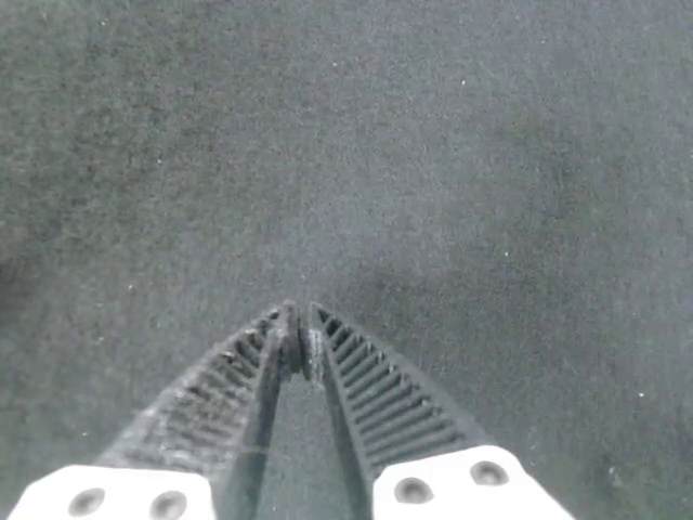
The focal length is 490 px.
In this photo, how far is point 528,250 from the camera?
19.3 cm

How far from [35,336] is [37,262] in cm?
2.2

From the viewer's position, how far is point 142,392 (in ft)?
0.471

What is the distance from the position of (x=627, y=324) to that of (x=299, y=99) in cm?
15.7

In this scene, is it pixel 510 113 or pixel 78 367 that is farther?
pixel 510 113

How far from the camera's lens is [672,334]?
0.661ft

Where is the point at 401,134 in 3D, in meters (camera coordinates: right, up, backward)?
(0.017, 0.049, -0.190)

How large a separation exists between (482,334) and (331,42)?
0.414 ft

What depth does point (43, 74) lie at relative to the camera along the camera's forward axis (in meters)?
0.162

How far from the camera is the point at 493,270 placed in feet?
0.615

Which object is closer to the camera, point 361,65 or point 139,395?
point 139,395

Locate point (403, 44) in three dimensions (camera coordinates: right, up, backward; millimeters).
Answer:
(18, 88, -200)

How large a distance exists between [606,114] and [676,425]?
133 millimetres

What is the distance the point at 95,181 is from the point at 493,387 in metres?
0.151

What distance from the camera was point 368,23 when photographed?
19.8cm

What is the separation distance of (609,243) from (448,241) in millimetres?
72

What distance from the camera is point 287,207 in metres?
0.172

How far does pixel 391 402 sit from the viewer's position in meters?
0.099

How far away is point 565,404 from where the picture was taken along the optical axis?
0.594 feet

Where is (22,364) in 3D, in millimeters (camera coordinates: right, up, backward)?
(-97, -30, -141)
